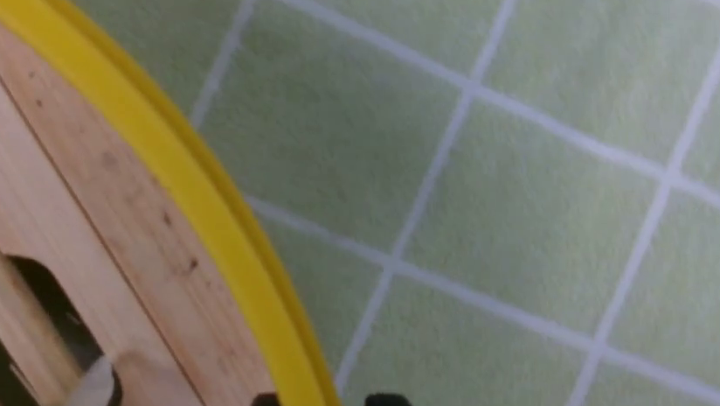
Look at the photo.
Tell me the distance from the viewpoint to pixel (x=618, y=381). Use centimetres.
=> It's roughly 17.0 centimetres from the lens.
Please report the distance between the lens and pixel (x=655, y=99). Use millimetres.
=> Close to 171 millimetres.
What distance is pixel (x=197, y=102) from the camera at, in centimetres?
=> Its depth is about 15.1 centimetres.
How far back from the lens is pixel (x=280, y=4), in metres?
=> Looks like 0.154 metres.
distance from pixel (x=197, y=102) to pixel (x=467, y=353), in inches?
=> It's about 2.9 inches.
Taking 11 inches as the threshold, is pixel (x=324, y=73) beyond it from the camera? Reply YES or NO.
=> NO
